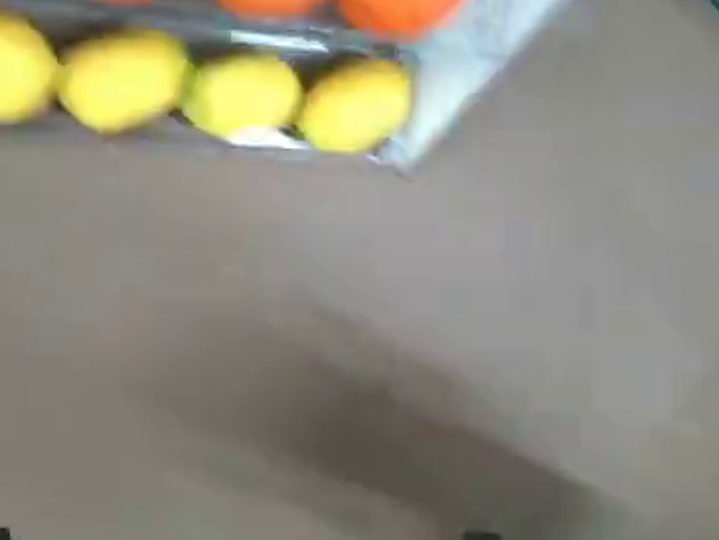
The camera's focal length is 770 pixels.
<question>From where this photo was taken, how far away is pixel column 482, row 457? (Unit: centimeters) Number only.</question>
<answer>70.6</answer>
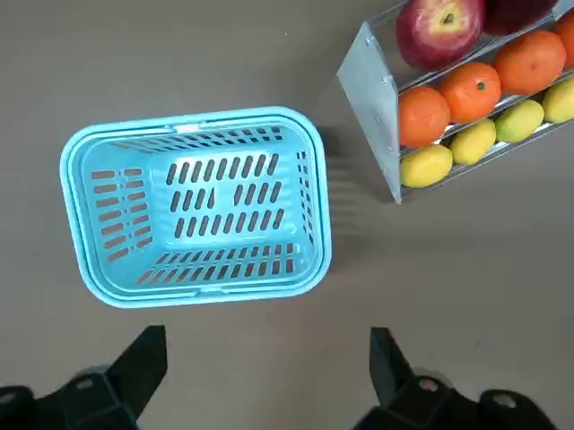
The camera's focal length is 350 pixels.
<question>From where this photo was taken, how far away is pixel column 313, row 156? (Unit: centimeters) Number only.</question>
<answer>41.0</answer>
